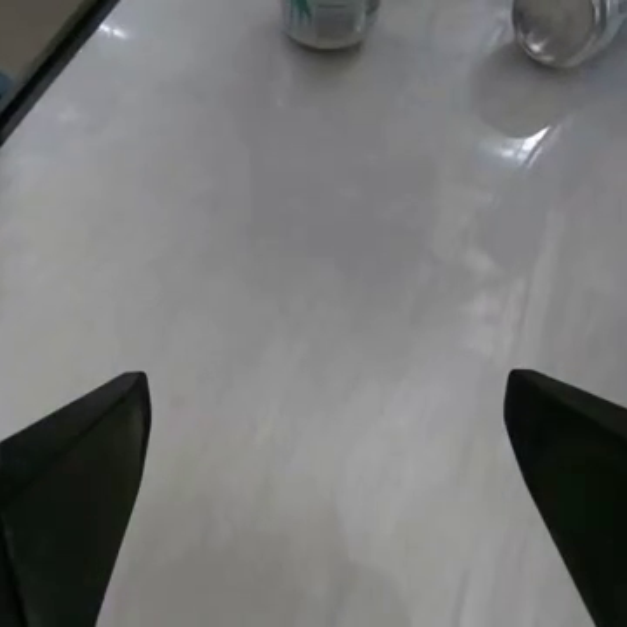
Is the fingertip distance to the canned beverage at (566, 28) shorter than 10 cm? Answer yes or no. no
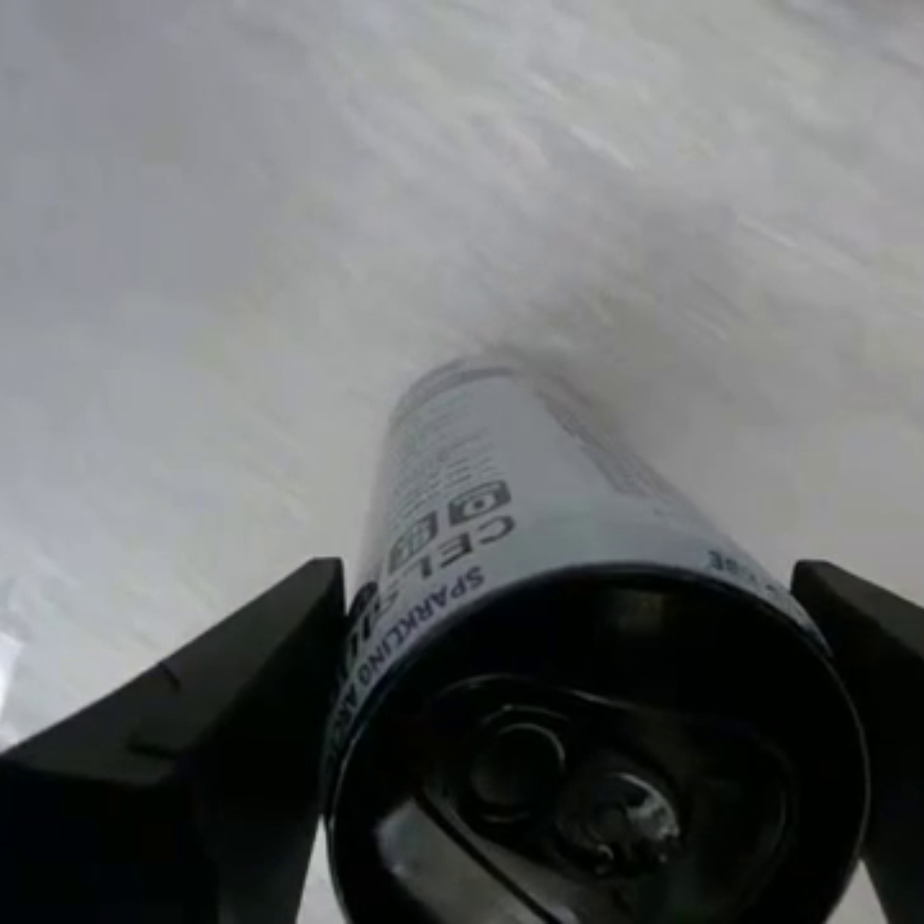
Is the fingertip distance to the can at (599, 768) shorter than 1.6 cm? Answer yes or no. no
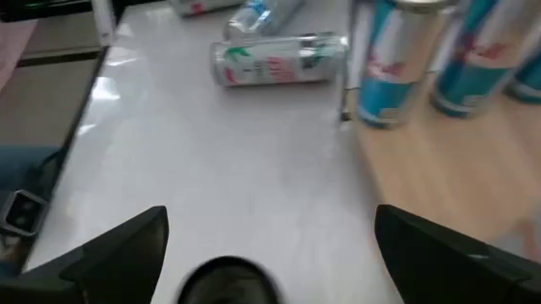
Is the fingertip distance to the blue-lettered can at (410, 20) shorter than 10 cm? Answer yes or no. no
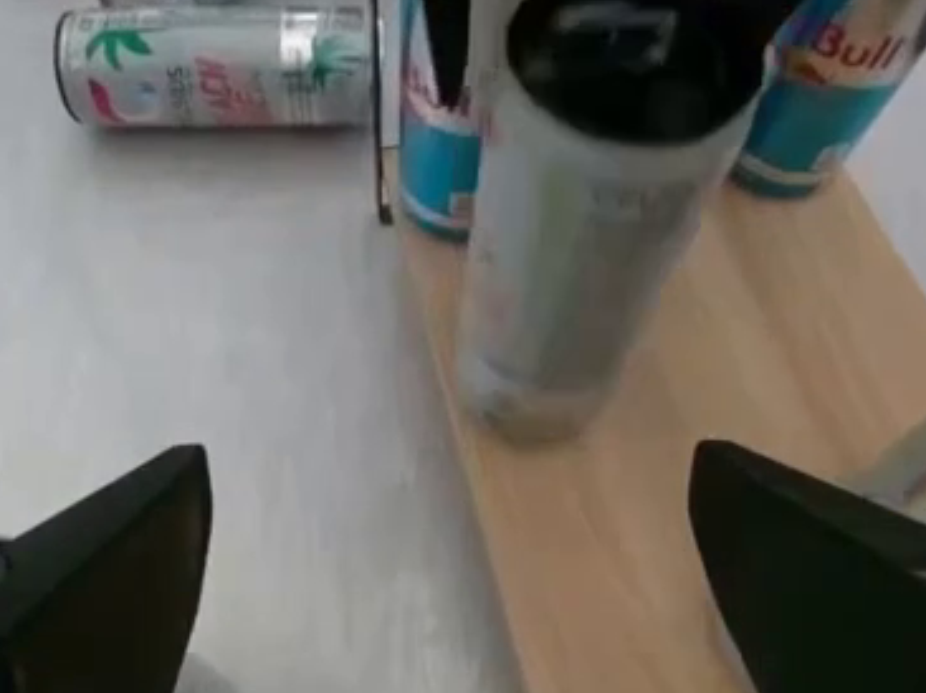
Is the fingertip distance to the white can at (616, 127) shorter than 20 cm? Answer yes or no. yes
